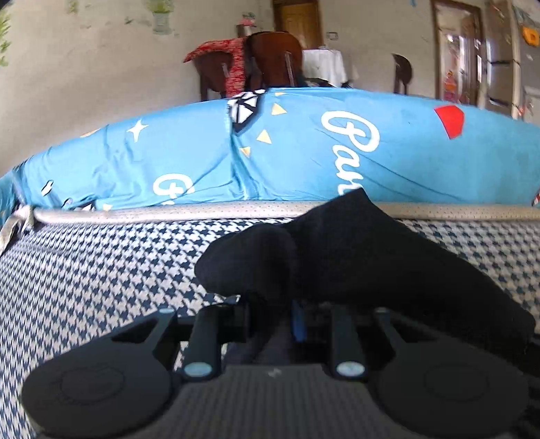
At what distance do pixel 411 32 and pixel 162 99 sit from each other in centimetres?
348.5

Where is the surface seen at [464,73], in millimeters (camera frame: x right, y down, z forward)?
(3079, -2404, 2757)

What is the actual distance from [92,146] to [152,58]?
1.312 metres

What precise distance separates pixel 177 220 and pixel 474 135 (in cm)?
51.0

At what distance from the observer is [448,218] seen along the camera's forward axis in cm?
31.9

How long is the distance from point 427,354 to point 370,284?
10.0 centimetres

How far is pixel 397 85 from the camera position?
1.957 metres

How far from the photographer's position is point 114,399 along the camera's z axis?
0.132ft

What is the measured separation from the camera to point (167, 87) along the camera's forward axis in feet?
4.852

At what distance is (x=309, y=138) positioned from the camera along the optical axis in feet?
1.178

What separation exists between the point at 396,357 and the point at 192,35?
215.8 centimetres

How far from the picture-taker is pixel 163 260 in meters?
0.319

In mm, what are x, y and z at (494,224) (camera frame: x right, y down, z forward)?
(356, 2, 294)

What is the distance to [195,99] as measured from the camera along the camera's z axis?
1731 mm

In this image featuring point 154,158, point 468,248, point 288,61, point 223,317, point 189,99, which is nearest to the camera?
point 223,317

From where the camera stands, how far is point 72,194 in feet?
1.519

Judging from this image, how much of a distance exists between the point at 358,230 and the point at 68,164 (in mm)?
605

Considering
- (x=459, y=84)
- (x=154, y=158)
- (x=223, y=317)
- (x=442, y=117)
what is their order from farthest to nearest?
(x=459, y=84) → (x=154, y=158) → (x=442, y=117) → (x=223, y=317)

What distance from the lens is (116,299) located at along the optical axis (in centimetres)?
26.9

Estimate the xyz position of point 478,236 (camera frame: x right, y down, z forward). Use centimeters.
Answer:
(29.8, 2.0, 28.0)

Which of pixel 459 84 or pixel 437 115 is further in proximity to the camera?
pixel 459 84

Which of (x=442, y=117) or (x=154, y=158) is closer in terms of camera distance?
(x=442, y=117)

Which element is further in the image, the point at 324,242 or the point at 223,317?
the point at 324,242
